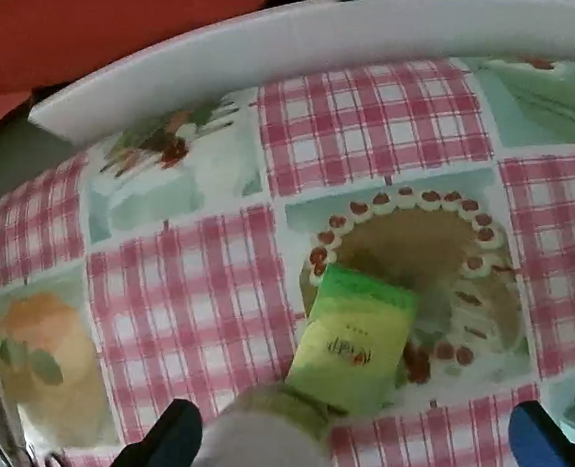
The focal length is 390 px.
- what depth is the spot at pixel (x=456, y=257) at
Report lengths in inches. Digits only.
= 7.1
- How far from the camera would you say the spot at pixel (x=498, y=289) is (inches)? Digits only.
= 6.9
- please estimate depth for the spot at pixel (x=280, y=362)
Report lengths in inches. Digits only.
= 7.5
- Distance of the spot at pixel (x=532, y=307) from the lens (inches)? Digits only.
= 6.7
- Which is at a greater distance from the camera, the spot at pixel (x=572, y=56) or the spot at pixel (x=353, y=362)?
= spot at pixel (x=572, y=56)
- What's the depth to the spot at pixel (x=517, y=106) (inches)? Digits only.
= 7.3
